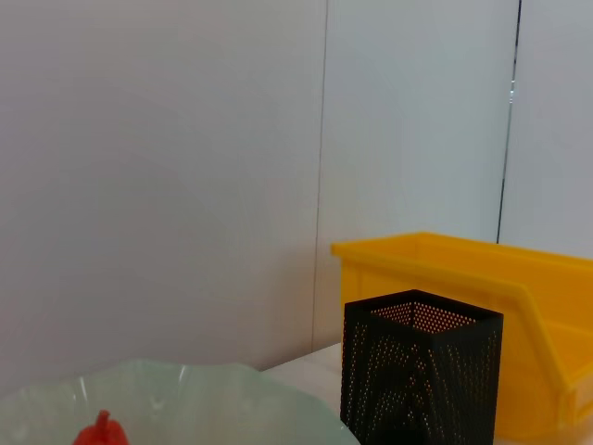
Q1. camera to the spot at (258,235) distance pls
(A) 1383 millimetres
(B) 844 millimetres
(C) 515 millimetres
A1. (C)

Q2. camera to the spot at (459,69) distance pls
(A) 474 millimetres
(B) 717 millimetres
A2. (B)

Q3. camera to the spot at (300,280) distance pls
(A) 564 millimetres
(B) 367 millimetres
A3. (A)

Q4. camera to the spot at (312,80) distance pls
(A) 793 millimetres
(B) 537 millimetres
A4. (B)

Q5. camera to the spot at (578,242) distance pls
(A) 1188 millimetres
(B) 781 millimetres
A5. (B)

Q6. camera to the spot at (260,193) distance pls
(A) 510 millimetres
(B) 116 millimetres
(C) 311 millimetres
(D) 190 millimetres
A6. (A)

